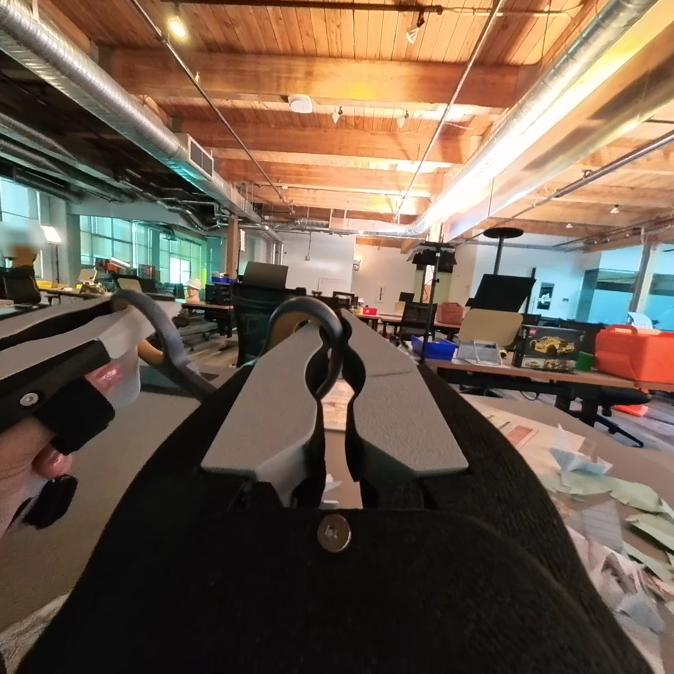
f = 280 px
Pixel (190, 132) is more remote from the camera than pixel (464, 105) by 144 centimetres.
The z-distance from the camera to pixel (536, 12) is 230 centimetres.
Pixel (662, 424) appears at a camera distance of 303 centimetres.
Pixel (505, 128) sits 262 centimetres from the camera.
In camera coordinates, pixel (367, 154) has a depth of 419 centimetres.
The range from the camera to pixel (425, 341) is 166 centimetres.
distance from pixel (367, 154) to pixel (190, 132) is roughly 278 centimetres
